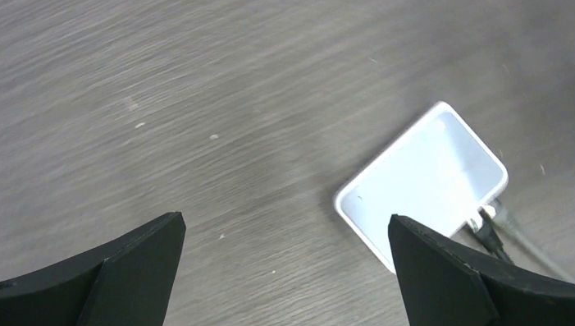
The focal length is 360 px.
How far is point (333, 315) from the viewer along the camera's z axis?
252 millimetres

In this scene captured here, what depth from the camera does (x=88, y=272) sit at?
0.084 m

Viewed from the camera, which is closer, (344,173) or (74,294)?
(74,294)

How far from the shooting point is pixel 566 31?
25.7 cm

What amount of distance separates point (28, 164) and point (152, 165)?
0.094 meters

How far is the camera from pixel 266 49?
0.863 feet

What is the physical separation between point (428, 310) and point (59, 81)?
0.941ft

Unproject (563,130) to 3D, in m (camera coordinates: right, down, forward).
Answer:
(0.201, -0.024, 0.253)

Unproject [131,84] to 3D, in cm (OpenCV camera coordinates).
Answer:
(-11.5, -5.8, 26.5)

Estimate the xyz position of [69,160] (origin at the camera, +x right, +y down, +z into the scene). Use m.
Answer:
(-0.162, -0.002, 0.263)

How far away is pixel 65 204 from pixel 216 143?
0.121 metres

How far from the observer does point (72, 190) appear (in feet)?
0.859

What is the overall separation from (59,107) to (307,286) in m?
0.226

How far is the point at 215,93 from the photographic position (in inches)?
10.33

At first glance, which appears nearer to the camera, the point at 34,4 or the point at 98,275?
the point at 98,275

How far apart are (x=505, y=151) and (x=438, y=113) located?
5.6cm

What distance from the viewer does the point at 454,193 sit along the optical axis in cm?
25.2

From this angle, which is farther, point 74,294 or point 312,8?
point 312,8

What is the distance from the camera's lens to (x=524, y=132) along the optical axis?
25.4 cm

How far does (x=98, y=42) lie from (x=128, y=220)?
134 millimetres

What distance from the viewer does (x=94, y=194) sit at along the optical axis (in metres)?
0.261
